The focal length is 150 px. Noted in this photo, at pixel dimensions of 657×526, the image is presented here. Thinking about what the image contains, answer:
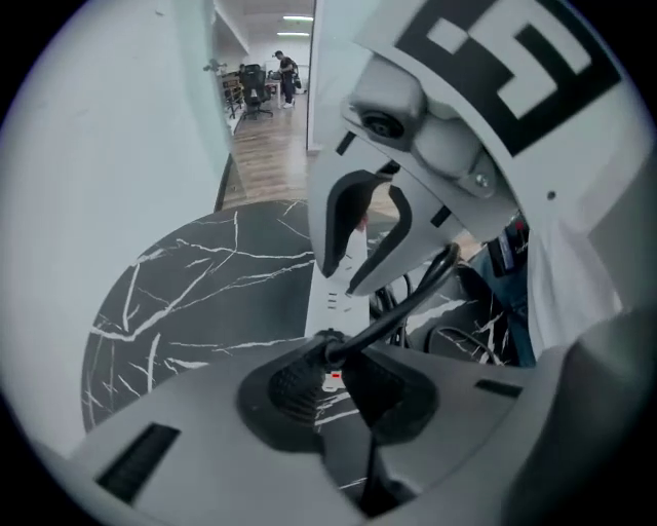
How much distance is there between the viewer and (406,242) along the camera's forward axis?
0.101 metres

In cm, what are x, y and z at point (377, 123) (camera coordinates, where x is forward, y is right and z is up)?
(6.8, 2.7, 7.9)

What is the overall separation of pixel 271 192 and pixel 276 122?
2117 millimetres

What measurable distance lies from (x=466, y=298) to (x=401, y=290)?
0.121 m

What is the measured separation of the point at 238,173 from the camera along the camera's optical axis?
4.446 ft

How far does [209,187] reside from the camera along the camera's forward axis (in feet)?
2.948

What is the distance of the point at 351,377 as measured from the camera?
0.068 m

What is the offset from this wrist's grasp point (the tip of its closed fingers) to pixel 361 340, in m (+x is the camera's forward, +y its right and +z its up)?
(-0.050, 0.005, 0.021)

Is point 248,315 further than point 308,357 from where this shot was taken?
Yes

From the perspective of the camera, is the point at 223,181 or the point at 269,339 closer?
the point at 269,339

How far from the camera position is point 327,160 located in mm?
104

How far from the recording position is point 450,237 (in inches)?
3.37

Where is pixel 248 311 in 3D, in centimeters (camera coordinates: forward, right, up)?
(14.7, -8.4, -5.0)

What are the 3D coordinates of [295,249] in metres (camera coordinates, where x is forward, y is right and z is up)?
(0.190, -0.044, 0.018)

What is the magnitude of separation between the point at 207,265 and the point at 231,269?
0.115 feet

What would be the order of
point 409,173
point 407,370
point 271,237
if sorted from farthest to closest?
1. point 271,237
2. point 409,173
3. point 407,370

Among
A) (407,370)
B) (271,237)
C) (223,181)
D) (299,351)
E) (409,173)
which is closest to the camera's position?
(407,370)

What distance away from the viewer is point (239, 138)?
1.757 metres

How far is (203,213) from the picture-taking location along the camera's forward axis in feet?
2.618

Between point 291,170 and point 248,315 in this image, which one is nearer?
point 248,315

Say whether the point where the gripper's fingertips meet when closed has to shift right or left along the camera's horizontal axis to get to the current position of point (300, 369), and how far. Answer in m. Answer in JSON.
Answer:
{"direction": "left", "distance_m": 0.020}

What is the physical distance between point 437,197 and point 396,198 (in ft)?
0.090

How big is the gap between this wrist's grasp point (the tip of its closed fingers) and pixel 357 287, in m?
0.041

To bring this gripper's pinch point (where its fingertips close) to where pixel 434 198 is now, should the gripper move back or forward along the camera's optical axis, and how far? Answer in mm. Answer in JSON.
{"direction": "back", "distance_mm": 28}

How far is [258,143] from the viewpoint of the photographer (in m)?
1.700

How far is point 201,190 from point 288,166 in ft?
3.265

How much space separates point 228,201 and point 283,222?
52.77 inches
